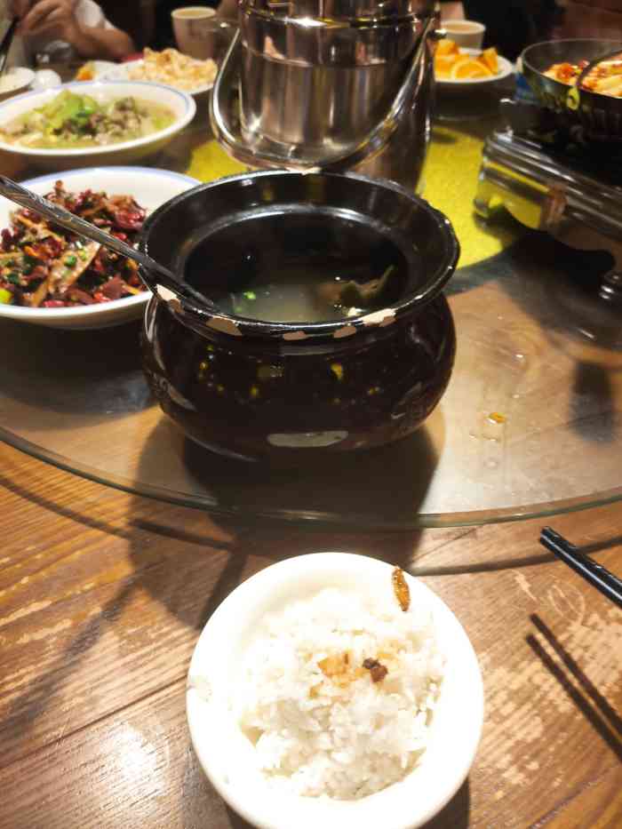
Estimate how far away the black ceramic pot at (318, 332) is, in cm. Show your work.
Endpoints: (143, 322), (454, 322)
Physical span ≈ 18.6 cm
Span in the image = 454 - 143 = 311 px
Focal length ≈ 620 px
Distance = focal length * physical span / span in the image = 620 * 18.6 / 311 = 37.1 cm
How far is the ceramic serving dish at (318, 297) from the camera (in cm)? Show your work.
Endpoints: (142, 325), (454, 325)
Physical span ≈ 18.7 cm
Span in the image = 454 - 142 = 312 px
Distance = focal length * physical span / span in the image = 620 * 18.7 / 312 = 37.2 cm
